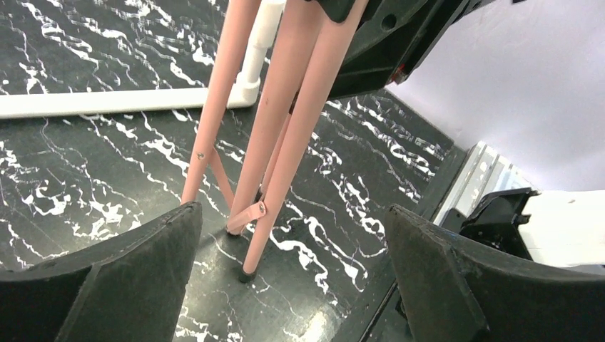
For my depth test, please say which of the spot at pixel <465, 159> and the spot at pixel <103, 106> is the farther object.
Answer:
The spot at pixel <465, 159>
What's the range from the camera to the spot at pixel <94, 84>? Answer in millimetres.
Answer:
Roughly 420 millimetres
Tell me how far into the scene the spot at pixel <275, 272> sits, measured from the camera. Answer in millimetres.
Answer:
Roughly 359 millimetres
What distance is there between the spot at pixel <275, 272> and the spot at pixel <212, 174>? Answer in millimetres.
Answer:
Roughly 148 millimetres
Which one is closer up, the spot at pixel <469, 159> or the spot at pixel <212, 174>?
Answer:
The spot at pixel <212, 174>
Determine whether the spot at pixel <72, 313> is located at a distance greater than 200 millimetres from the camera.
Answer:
Nope
